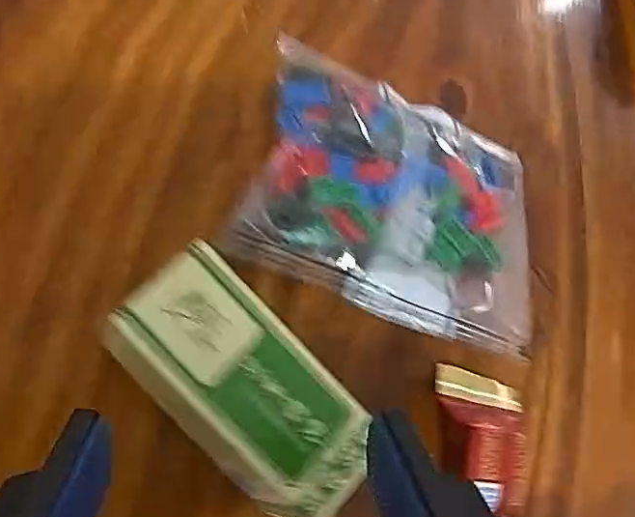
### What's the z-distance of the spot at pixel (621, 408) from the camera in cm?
Maybe 20.1 cm.

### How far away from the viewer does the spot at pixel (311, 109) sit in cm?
The camera is 18.2 cm from the spot at pixel (311, 109).

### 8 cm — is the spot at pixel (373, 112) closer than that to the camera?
No

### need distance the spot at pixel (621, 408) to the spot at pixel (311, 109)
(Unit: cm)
About 15.8 cm apart.

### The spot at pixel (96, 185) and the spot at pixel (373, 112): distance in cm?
9.3 cm

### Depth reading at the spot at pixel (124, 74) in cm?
16.2 cm, roughly.

